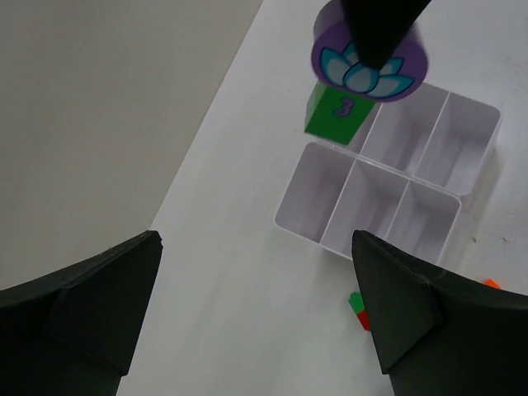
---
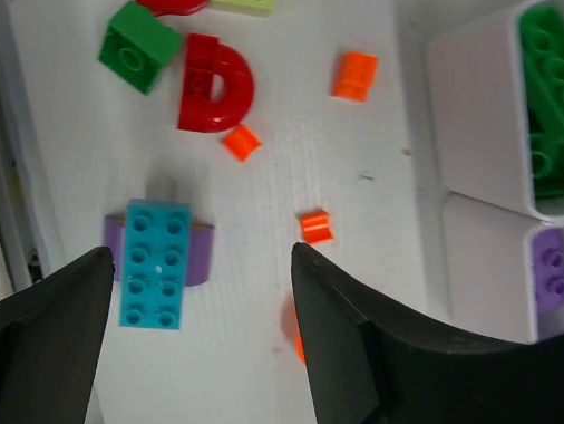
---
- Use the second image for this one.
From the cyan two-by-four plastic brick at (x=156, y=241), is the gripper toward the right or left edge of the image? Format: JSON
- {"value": "right"}
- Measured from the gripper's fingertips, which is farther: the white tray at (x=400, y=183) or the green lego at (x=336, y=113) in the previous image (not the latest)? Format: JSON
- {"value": "white tray"}
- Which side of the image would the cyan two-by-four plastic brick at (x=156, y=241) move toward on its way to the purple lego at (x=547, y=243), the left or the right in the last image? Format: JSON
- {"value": "right"}
